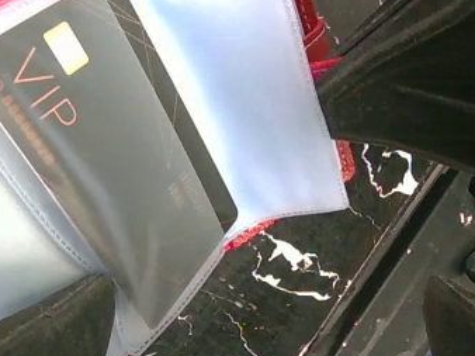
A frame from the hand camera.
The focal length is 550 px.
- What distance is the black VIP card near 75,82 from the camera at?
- 13.3 cm.
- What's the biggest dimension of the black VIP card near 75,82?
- 8.3 cm.
